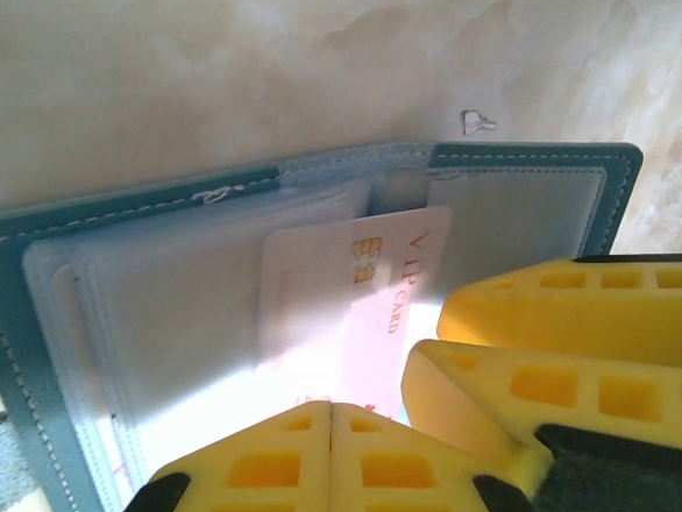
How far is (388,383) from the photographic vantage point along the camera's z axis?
5.70 inches

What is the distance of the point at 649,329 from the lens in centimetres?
10.1

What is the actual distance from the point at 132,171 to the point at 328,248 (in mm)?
47

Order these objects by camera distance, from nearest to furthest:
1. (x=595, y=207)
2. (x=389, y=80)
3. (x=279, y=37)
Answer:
(x=279, y=37), (x=389, y=80), (x=595, y=207)

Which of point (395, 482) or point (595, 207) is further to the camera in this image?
point (595, 207)

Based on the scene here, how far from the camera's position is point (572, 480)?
0.211 ft

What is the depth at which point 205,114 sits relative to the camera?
85mm

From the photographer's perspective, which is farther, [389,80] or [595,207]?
[595,207]

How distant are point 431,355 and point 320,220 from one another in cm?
3.9

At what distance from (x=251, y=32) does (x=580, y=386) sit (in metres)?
0.085

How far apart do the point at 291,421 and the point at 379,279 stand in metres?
0.052

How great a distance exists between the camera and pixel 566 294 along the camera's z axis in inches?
4.23

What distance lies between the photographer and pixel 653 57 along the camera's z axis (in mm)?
179

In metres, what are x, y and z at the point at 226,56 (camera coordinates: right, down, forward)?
(-0.021, -0.036, 0.083)

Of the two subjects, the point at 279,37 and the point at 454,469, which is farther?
the point at 279,37

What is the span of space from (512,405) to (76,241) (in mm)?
78

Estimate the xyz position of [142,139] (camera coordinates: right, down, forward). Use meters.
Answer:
(-0.035, -0.021, 0.081)

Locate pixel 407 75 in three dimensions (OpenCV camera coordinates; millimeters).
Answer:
(16, -43, 110)

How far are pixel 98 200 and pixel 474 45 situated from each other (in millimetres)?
98

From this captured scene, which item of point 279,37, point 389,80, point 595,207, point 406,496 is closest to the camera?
point 406,496

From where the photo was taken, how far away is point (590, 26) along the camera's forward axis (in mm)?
146

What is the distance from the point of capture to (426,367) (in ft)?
0.301

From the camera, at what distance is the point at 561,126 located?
6.37 inches
